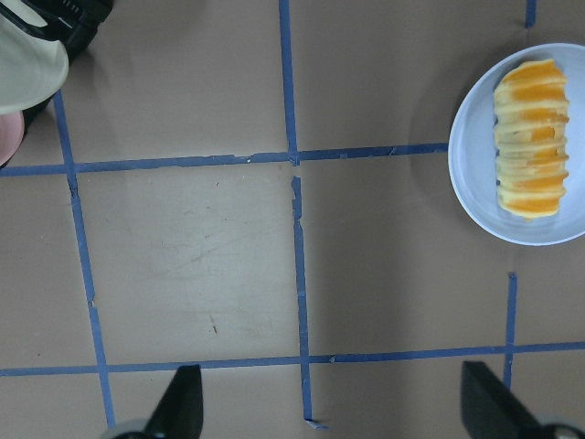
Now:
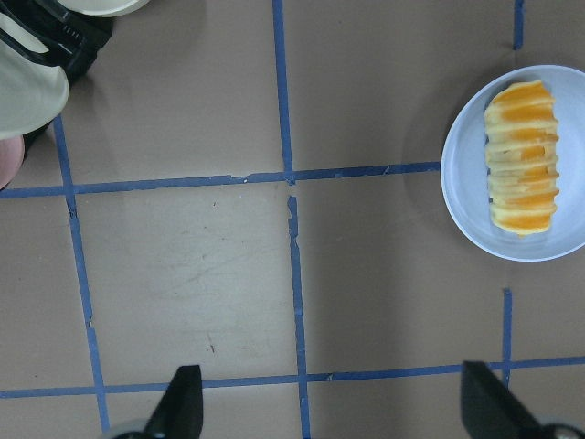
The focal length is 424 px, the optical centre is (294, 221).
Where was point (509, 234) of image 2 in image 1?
[516, 218]
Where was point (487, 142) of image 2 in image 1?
[496, 123]
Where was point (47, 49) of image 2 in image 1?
[46, 23]
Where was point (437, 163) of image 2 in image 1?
[444, 144]
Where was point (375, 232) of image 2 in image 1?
[379, 214]
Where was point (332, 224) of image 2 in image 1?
[336, 206]
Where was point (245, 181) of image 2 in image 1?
[248, 161]
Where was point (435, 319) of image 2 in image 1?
[439, 303]
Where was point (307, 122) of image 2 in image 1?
[312, 100]
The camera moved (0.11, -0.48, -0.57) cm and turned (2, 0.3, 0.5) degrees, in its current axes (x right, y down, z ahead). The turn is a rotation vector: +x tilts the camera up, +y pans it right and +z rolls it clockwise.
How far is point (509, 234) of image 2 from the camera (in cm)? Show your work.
In image 1: (516, 218)
Lens distortion: small
Without the rotation = (516, 218) rotated by (-2, -0.3, -0.5) degrees = (513, 231)
Parallax in x = 513 − 509 = 4 px, too small to triangulate
Estimated depth ≈ 46.6 cm
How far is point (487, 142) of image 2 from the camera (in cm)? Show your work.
In image 1: (496, 123)
Lens distortion: small
Without the rotation = (496, 123) rotated by (-2, -0.3, -0.5) degrees = (491, 137)
Parallax in y = 137 − 142 = -5 px, too small to triangulate
Estimated depth ≈ 44.9 cm
